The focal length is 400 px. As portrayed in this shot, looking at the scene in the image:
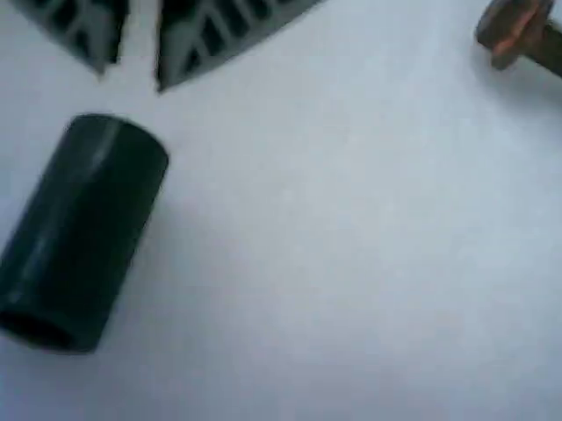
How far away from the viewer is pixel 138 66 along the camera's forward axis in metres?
0.165

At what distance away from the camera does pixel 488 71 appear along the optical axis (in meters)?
0.159

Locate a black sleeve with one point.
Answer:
(75,233)
